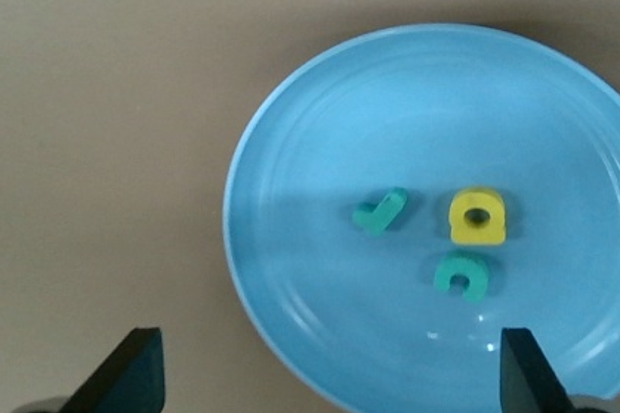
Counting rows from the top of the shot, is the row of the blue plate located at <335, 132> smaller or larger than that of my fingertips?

smaller

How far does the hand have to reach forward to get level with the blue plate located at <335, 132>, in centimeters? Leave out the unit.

9.6

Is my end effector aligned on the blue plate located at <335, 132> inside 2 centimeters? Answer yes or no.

no

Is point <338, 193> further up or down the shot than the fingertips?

up

